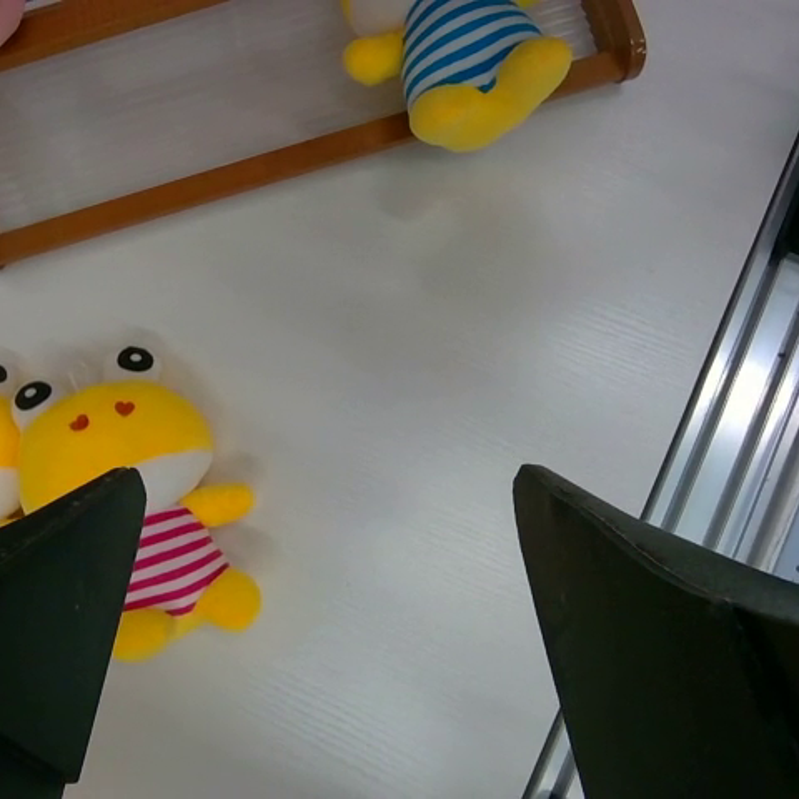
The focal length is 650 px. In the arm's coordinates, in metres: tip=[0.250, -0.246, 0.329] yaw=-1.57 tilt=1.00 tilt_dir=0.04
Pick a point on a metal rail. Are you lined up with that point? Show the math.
Metal rail: at (779, 333)
Going straight down, the gripper lands at: (359, 486)
Error right in the picture ~ 0.296 m
Error up in the picture ~ 0.105 m
Picture right, in the arm's axes = (cos(yaw), sin(yaw)) = (cos(-1.57), sin(-1.57)) = (0.001, -1.000)
Picture up, in the arm's axes = (-sin(yaw), cos(yaw)) = (1.000, 0.001)
Move = error right * picture right + error up * picture up = 0.296 * (0.001, -1.000) + 0.105 * (1.000, 0.001) = (0.105, -0.296) m
New position = tip + move = (0.250, -0.246) + (0.105, -0.296) = (0.355, -0.542) m
Distance to move = sqrt(0.105**2 + (-0.296)**2) = 0.314 m
Lined up (within 0.02 m)? 0.314 >= 0.02, so no
